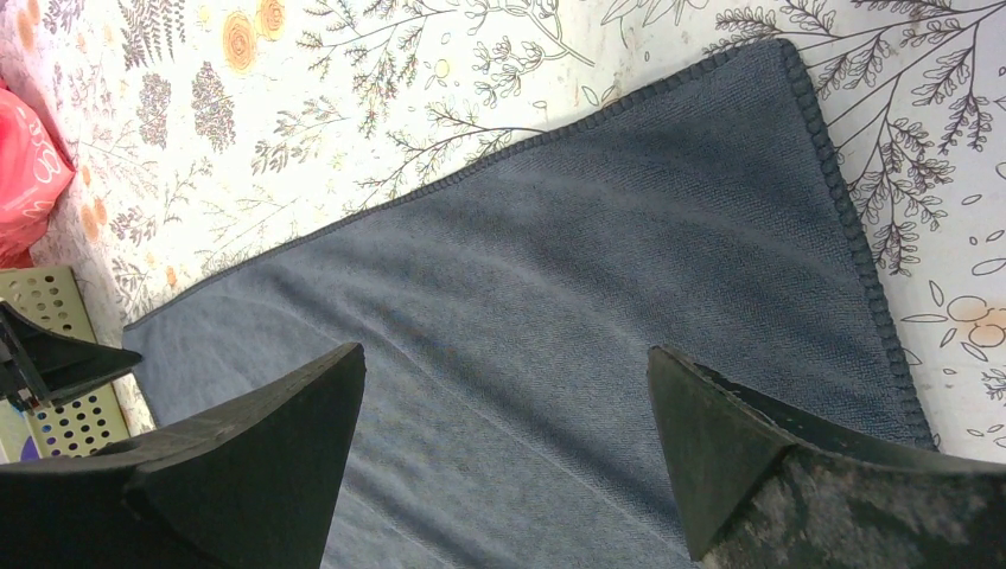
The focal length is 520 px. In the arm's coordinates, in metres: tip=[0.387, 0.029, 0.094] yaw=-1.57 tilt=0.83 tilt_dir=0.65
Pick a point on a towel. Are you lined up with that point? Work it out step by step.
Towel: at (570, 261)
Spot straight below the gripper: (624, 285)
Gap right in the image ≈ -0.027 m
Gap up in the image ≈ 0.008 m
Image right, in the arm's axes = (cos(yaw), sin(yaw)) = (cos(-1.57), sin(-1.57)) = (0.001, -1.000)
Image up, in the arm's axes = (-sin(yaw), cos(yaw)) = (1.000, 0.001)
Move = gap right × image right + gap up × image up = -0.027 × (0.001, -1.000) + 0.008 × (1.000, 0.001) = (0.008, 0.027) m
Goal = tip + move = (0.387, 0.029) + (0.008, 0.027) = (0.395, 0.056) m
Length of the move = √(0.008² + 0.027²) = 0.028 m
Lined up (within 0.02 m)? 0.028 ≥ 0.02, so no
